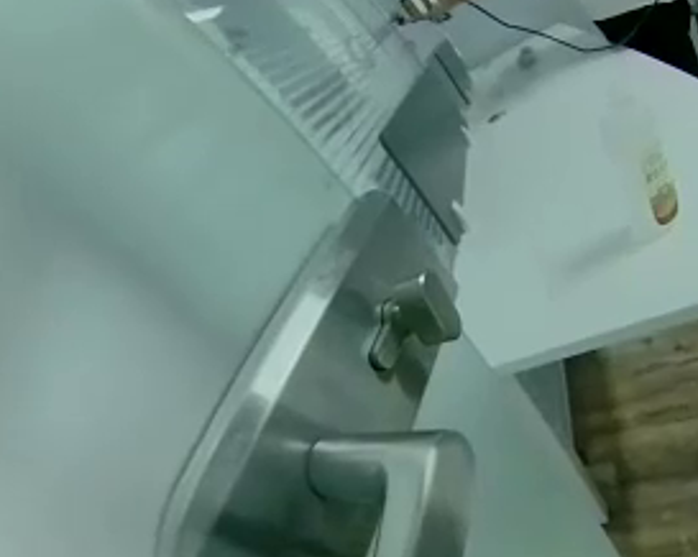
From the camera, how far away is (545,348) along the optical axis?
45.2 cm

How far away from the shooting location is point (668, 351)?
3.267 ft

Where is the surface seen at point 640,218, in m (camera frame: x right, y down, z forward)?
(0.370, -0.102, 0.445)

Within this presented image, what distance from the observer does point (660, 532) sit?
629 mm

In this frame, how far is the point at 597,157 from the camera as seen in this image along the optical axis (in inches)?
27.01

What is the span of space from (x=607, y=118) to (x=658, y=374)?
0.957 metres

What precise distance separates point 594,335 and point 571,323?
3.9cm

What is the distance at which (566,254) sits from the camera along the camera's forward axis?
54.7cm

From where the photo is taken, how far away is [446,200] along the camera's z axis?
0.804 m

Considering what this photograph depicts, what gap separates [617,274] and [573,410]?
2.700ft

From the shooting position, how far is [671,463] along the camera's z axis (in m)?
0.740

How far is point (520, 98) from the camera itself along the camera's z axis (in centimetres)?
124.2

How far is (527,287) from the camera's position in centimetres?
55.4

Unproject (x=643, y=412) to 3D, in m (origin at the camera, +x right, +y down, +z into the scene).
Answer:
(0.865, 0.338, 0.903)

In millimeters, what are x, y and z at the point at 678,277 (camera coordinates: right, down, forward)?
(382, -29, 378)

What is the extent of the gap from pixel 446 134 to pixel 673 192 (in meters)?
0.721
